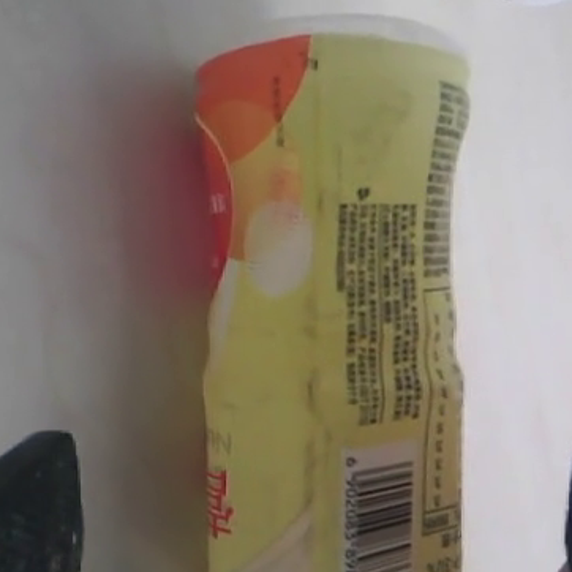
Q: how much to move the arm left or right and up or down so it lines up with the yellow bottle
A: 0.1 inches to the right; 0.2 inches up
Q: if the hand moves 4 inches straight ahead, does it still fall short of the yellow bottle
1) No 2) Yes
A: 1)
